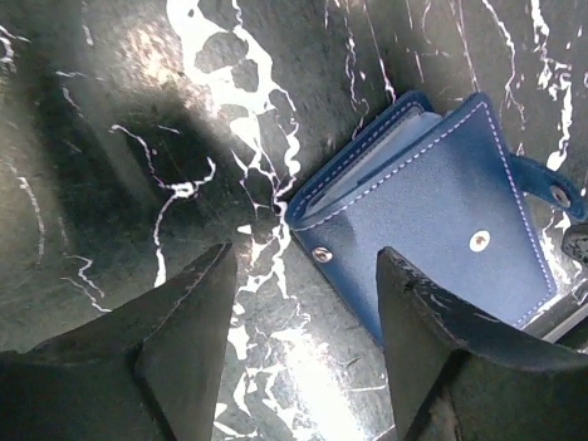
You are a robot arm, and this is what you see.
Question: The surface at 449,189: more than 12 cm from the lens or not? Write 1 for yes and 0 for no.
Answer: 1

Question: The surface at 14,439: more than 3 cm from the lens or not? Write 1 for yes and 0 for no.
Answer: 1

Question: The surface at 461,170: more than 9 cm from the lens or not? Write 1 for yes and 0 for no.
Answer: 1

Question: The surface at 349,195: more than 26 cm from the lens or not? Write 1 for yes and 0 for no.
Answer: 0

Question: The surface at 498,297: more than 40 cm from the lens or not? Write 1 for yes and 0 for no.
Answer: 0

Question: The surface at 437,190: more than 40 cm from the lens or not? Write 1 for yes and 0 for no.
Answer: 0

